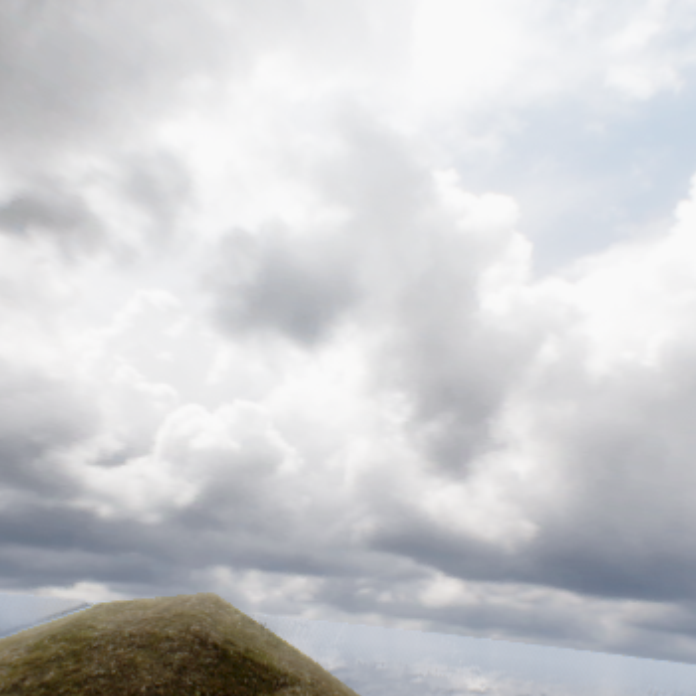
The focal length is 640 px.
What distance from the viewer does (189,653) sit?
9.25 m

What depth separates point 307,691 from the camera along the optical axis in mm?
9265

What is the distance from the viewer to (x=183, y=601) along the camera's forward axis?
1140cm

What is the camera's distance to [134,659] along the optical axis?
29.5 feet

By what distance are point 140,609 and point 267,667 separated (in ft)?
9.68

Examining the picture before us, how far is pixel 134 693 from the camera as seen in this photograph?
8269 millimetres

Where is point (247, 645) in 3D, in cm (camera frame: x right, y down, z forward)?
(-172, 510, 1005)

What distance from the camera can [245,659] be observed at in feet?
31.3

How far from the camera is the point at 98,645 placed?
9348 mm

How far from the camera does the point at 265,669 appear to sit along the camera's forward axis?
9.48 m

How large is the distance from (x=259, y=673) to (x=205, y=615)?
5.67ft

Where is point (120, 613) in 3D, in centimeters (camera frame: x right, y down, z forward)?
(-418, 496, 1082)

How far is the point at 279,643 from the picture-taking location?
11.4 m

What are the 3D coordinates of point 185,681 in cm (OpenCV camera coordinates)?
(-240, 498, 867)
